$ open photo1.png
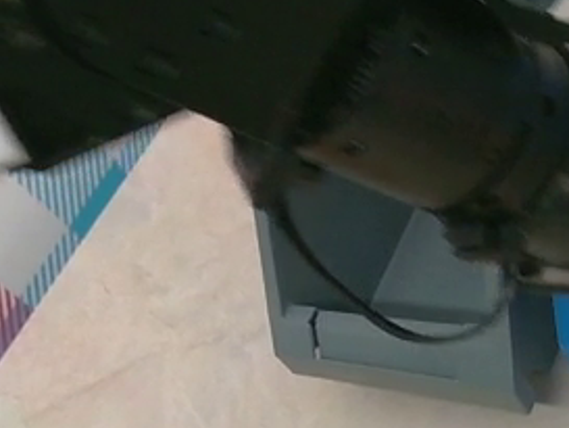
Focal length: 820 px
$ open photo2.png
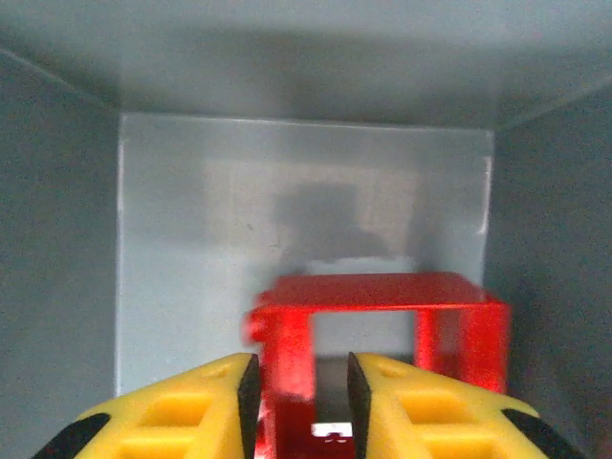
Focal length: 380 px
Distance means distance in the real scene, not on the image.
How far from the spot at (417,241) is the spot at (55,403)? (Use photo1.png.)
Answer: Roughly 12.4 inches.
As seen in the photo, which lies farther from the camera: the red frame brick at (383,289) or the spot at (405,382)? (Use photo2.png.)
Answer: The red frame brick at (383,289).
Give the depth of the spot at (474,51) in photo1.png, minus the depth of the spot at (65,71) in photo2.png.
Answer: 3.8 inches.
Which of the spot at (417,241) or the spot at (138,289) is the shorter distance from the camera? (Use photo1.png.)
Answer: The spot at (417,241).
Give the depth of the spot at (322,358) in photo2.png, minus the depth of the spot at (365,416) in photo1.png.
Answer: -12.7 inches.
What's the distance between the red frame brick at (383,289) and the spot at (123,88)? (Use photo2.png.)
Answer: Roughly 3.5 inches.
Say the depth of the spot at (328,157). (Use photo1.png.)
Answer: Roughly 7.5 inches.
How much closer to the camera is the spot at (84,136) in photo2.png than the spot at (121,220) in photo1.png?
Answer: 25.9 inches.
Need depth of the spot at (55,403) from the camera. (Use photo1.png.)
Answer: Roughly 25.1 inches.
